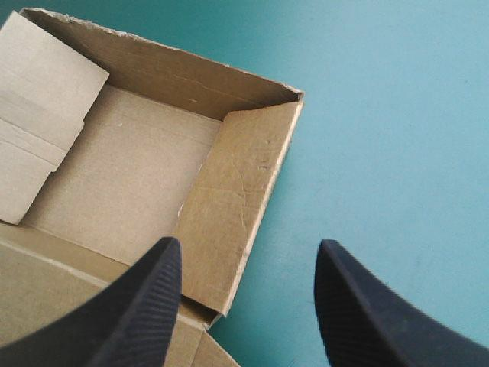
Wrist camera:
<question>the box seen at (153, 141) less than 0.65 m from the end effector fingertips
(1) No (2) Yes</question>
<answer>2</answer>
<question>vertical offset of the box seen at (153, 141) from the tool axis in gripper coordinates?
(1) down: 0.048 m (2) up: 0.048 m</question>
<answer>1</answer>
